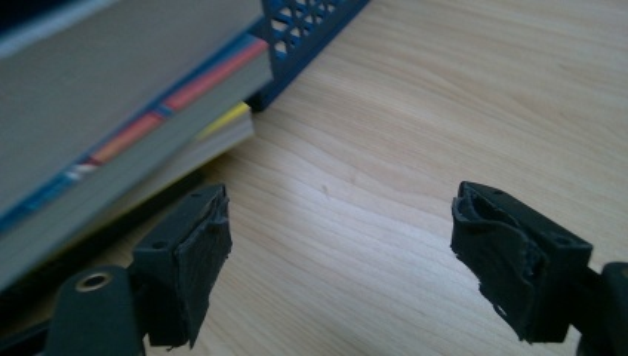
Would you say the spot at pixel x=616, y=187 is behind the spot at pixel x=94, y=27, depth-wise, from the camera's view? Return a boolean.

True

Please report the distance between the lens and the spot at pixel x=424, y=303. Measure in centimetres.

15.1

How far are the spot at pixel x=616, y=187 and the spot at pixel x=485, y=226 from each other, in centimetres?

17.0

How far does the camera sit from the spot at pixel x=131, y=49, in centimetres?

11.0

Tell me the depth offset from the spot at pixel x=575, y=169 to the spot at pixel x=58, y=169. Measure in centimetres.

-8.3

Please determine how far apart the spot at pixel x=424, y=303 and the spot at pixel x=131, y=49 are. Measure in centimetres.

15.9

